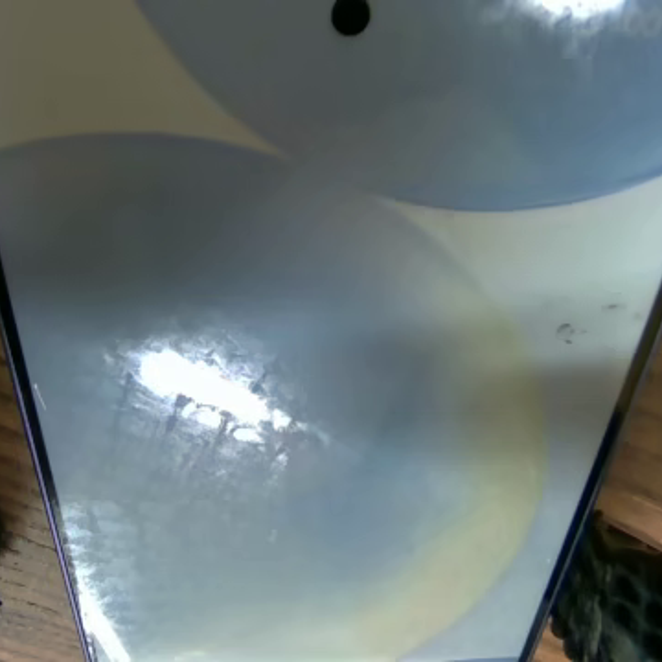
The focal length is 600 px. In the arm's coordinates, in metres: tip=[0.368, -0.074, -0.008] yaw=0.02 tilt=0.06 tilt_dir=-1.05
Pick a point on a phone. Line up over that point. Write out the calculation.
Phone: pixel (341, 208)
Spot straight below the gripper: (273, 543)
Error right in the image: about 0.006 m
Error up in the image: about 0.056 m
Image right, in the arm's axes = (cos(yaw), sin(yaw)) = (cos(0.02), sin(0.02)) = (1.000, 0.020)
Image up, in the arm's axes = (-sin(yaw), cos(yaw)) = (-0.020, 1.000)
Move = error right * image right + error up * image up = 0.006 * (1.000, 0.020) + 0.056 * (-0.020, 1.000) = (0.005, 0.056) m
New position = tip + move = (0.368, -0.074) + (0.005, 0.056) = (0.373, -0.018) m
Length of the move = sqrt(0.005^2 + 0.056^2) = 0.056 m
Lined up to begin with (within 0.02 m)? 0.056 >= 0.02, so no
